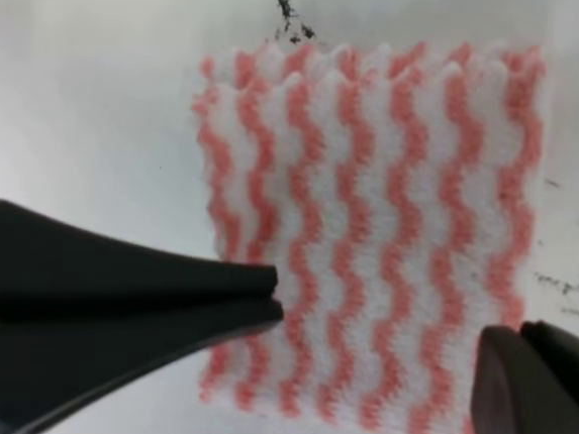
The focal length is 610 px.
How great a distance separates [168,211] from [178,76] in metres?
0.04

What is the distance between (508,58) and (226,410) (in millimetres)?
141

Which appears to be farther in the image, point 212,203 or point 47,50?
point 47,50

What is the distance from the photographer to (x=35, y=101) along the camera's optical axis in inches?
8.87

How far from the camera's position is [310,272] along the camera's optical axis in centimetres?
17.5

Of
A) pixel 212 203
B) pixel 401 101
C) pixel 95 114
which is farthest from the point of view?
pixel 95 114

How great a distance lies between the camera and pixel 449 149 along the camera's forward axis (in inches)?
6.31

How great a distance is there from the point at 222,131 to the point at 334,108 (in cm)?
3.5

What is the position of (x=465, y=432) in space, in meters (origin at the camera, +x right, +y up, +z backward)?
(0.048, -0.059, -0.167)

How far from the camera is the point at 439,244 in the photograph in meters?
0.16

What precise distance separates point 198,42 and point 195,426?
0.13 meters

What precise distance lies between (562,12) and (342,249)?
0.272 feet

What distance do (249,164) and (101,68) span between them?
73 mm

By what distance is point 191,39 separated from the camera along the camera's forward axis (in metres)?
0.20

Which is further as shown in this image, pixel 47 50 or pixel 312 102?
pixel 47 50

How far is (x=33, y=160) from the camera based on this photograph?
0.23 metres

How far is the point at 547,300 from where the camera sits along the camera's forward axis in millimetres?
169

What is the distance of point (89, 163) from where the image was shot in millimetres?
220

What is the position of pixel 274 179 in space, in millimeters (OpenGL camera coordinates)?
(-4, 11, -175)

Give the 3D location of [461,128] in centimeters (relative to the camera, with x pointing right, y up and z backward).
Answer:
(4.4, 2.2, -15.9)

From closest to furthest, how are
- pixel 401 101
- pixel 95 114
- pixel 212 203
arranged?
1. pixel 401 101
2. pixel 212 203
3. pixel 95 114

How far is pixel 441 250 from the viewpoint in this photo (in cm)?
16.4

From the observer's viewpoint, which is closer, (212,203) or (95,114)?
(212,203)
